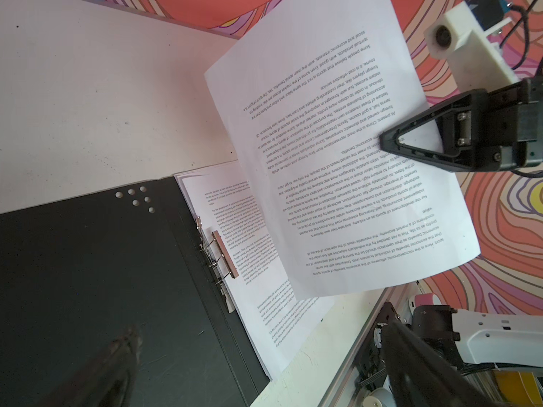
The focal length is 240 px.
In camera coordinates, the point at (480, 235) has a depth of 0.621 metres.
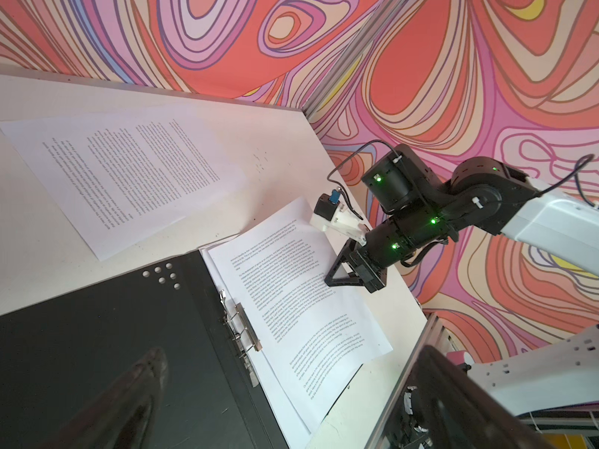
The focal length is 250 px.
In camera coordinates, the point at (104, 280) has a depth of 0.302 metres.
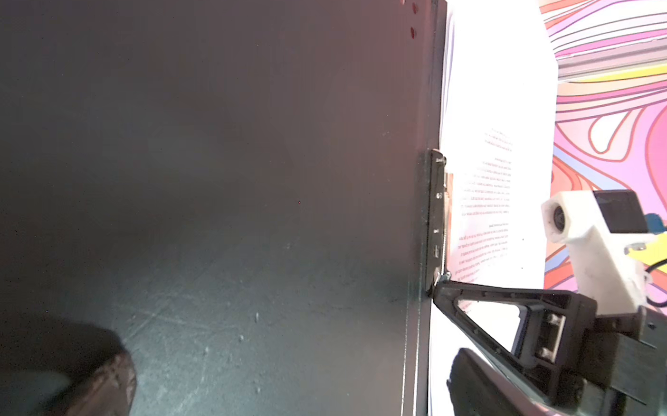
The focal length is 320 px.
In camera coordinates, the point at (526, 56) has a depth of 0.470 metres.
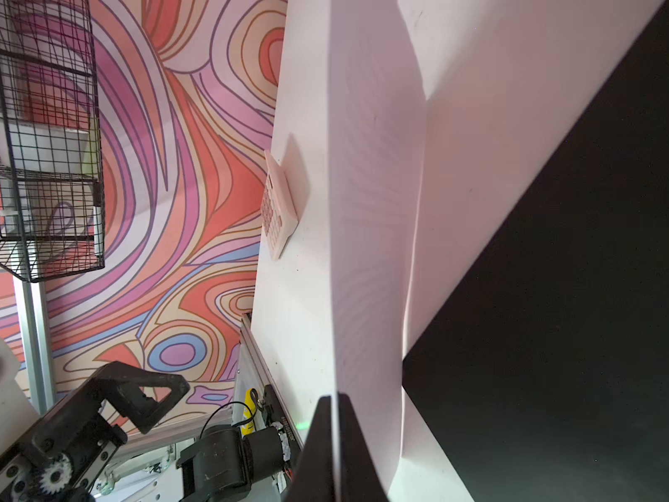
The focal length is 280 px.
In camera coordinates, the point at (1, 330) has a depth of 0.467 metres.
